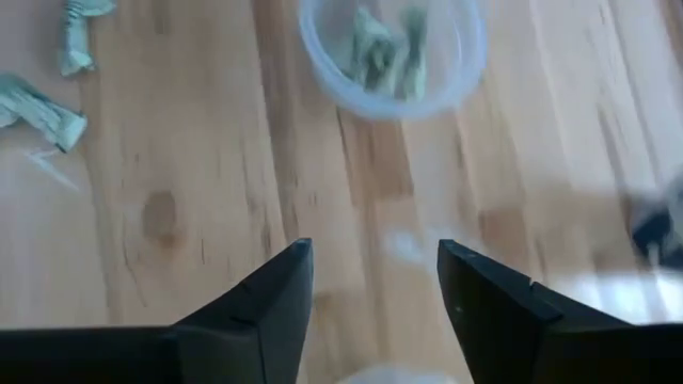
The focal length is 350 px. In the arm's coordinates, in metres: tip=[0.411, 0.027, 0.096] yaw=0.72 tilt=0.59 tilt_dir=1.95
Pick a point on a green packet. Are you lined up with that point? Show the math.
Green packet: pixel (27, 105)
Spot straight below the gripper: (325, 256)
Gap right in the picture ≈ -0.154 m
Gap up in the picture ≈ 0.073 m
Picture right, in the arm's axes = (cos(yaw), sin(yaw)) = (cos(0.72), sin(0.72)) = (0.752, 0.659)
Picture up, in the arm's axes = (-sin(yaw), cos(yaw)) = (-0.659, 0.752)
Move = gap right * picture right + gap up * picture up = -0.154 * (0.752, 0.659) + 0.073 * (-0.659, 0.752) = (-0.164, -0.047) m
New position = tip + move = (0.411, 0.027) + (-0.164, -0.047) = (0.247, -0.020) m
Length of the move = sqrt((-0.164)^2 + (-0.047)^2) = 0.171 m
Lined up (within 0.02 m)? 0.171 >= 0.02, so no
